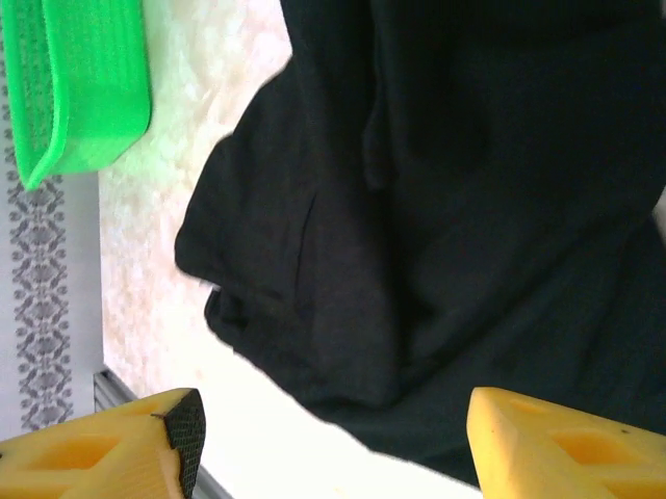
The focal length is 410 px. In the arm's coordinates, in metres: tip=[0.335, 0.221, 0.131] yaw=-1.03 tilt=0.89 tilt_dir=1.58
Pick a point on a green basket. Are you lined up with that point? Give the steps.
Green basket: pixel (75, 52)
Where the gripper would land, going straight down: (521, 332)
Offset right in the picture ~ -0.379 m
Offset up in the picture ~ 0.212 m
Picture right, in the arm's axes = (cos(yaw), sin(yaw)) = (cos(-1.03), sin(-1.03)) = (0.515, -0.857)
Picture up, in the arm's axes = (-sin(yaw), cos(yaw)) = (0.857, 0.515)
Move = offset right * picture right + offset up * picture up = -0.379 * (0.515, -0.857) + 0.212 * (0.857, 0.515) = (-0.014, 0.434) m
Goal = tip + move = (0.335, 0.221) + (-0.014, 0.434) = (0.321, 0.655) m
Length of the move = sqrt((-0.014)**2 + 0.434**2) = 0.434 m
Lined up (within 0.02 m)? 0.434 >= 0.02, so no
